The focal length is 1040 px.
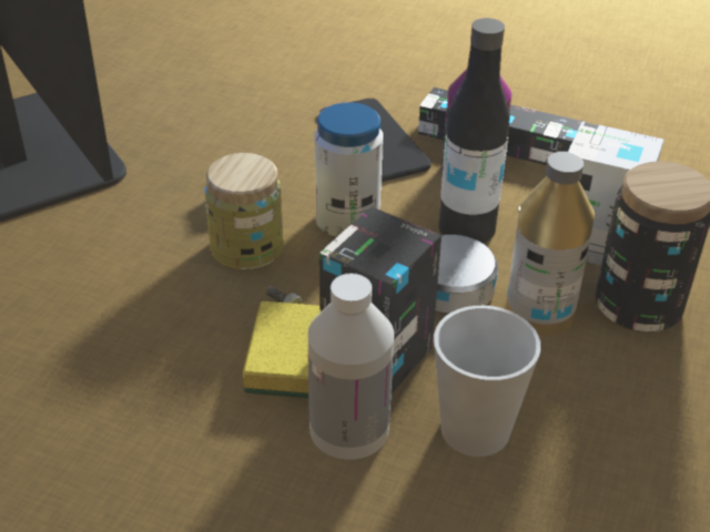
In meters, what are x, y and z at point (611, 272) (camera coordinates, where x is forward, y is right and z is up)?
(0.943, 0.234, -0.006)

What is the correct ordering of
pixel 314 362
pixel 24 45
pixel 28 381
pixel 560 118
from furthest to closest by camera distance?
pixel 560 118 > pixel 24 45 > pixel 28 381 > pixel 314 362

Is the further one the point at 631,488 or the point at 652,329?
the point at 652,329

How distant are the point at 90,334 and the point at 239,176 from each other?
0.201 metres

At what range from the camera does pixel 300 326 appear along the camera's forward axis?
0.926 meters

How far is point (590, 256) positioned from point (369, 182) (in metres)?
0.233

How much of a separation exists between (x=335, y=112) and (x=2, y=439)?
0.429 m

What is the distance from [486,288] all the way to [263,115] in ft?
1.355

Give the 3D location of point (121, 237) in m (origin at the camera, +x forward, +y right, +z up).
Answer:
(1.062, -0.239, 0.029)

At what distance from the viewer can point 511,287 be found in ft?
3.126

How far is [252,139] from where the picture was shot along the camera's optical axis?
1205 millimetres

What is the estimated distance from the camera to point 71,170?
113.5 centimetres

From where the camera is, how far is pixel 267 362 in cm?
89.1

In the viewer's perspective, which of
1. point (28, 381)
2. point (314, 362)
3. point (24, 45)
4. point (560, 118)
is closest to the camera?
point (314, 362)

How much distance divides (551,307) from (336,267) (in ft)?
0.722

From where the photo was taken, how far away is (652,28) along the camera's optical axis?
1430mm

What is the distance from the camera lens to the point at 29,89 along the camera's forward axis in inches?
50.56

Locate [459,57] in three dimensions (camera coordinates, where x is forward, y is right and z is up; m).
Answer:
(1.360, 0.138, 0.275)

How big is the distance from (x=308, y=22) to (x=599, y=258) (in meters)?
0.600

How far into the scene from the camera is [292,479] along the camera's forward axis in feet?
2.720

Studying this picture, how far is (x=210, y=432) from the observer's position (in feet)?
2.838

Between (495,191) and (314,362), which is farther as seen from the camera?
(495,191)
